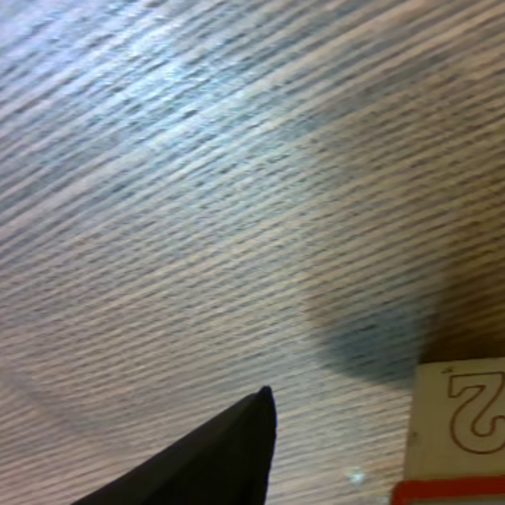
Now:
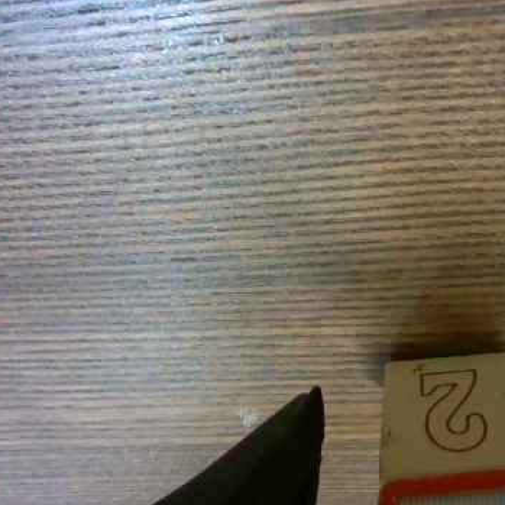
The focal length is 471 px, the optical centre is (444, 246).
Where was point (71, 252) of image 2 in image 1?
[170, 373]
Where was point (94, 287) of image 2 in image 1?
[196, 395]
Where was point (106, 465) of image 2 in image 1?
out of view
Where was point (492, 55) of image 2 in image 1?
[437, 103]
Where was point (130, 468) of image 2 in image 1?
out of view
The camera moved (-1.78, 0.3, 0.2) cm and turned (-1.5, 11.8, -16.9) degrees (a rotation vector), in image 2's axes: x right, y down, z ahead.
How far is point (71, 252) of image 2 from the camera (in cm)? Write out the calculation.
In image 1: (170, 373)
Lens distortion: small
Corrected for the turn = (170, 373) rotated by (1.5, -11.8, 16.9) degrees = (-7, 266)
Shift in x = -7 - 71 = -78 px
Pixels from centre = -7 - 444 = -451 px
Depth = (focal length * move right - pixels from centre * move ahead) / shift = (471 * (-1.78) - (-451) * 0.2) / (-78) = (-838.38 - (-90.2)) / (-78) = -748.18 / (-78) = 9.6 cm
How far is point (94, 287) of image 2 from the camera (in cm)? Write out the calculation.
In image 1: (196, 395)
Lens distortion: small
Corrected for the turn = (196, 395) rotated by (1.5, -11.8, 16.9) degrees = (20, 298)
Shift in x = 20 - 94 = -74 px
Pixels from centre = 20 - 444 = -424 px
Depth = (focal length * move right - pixels from centre * move ahead) / shift = (471 * (-1.78) - (-424) * 0.2) / (-74) = (-838.38 - (-84.8)) / (-74) = -753.58 / (-74) = 10.2 cm
